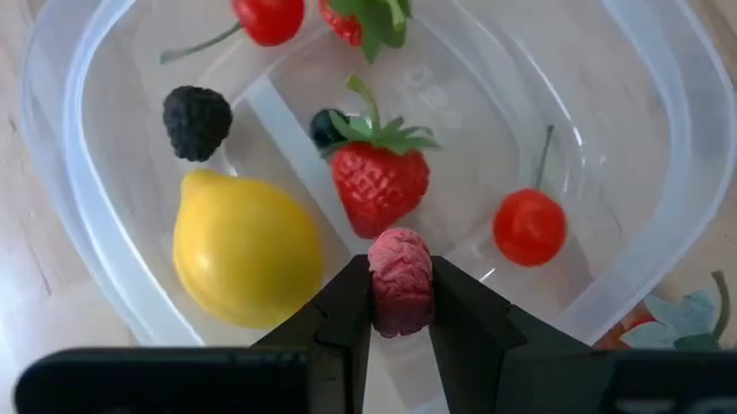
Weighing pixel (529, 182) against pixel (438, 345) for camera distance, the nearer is pixel (438, 345).
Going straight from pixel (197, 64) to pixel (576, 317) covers 0.179 metres.
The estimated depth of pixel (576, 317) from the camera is 0.139 metres.
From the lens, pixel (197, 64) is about 0.150 metres away.
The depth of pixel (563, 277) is 0.142 metres.
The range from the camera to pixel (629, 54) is 0.147 metres.
